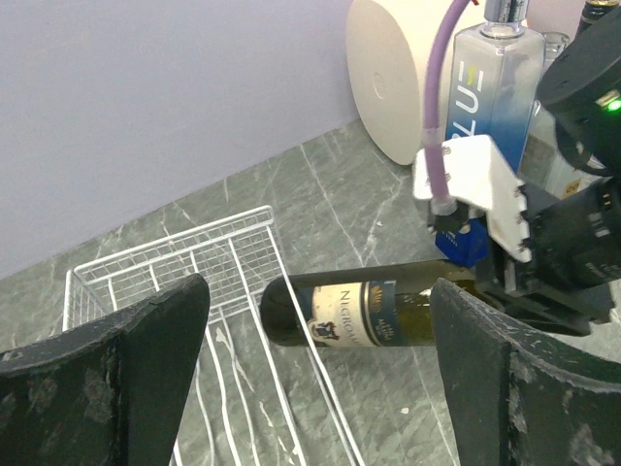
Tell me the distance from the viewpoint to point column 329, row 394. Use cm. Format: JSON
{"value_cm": 43.4}
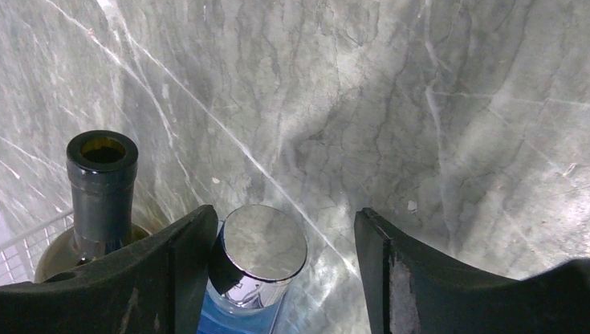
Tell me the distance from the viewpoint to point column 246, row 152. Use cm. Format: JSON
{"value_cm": 17.3}
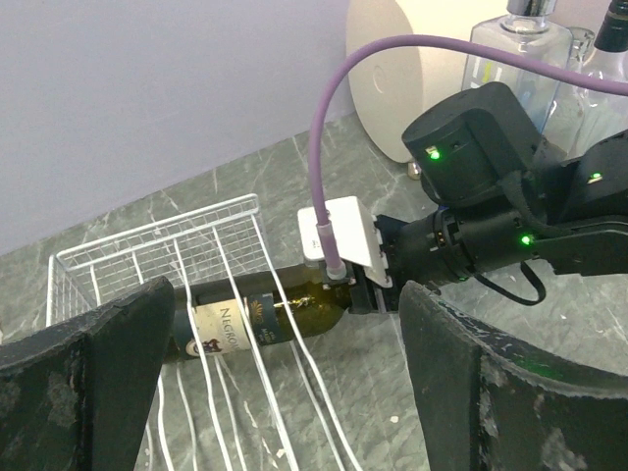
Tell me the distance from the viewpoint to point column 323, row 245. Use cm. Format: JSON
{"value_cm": 27.7}
